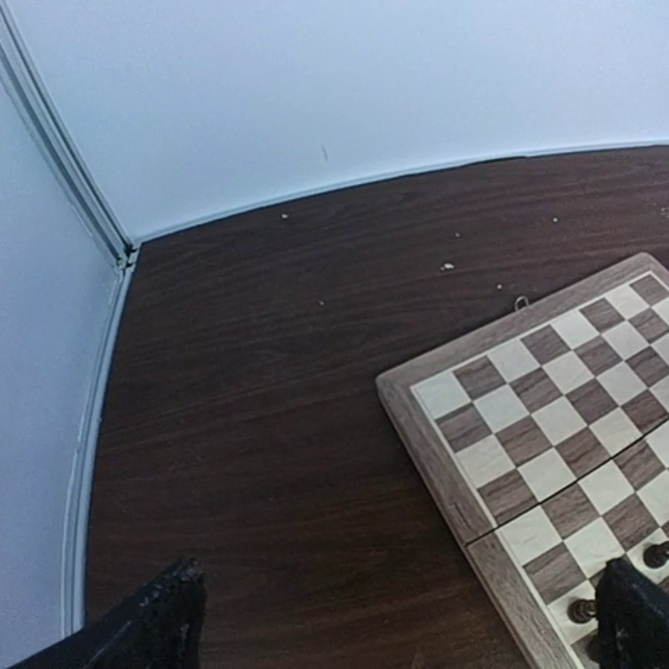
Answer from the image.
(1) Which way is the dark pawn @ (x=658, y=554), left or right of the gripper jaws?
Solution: right
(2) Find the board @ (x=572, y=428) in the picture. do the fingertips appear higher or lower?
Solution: lower
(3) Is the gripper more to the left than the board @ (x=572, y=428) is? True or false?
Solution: true
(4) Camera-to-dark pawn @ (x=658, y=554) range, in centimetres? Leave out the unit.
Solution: 24.3
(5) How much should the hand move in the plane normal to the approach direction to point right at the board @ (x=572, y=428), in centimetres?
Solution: right 11.9, down 9.2
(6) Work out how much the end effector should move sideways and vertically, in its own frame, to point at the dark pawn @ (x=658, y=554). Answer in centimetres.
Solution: right 16.0, down 13.0
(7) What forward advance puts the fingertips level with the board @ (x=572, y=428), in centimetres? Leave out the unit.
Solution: 19.7
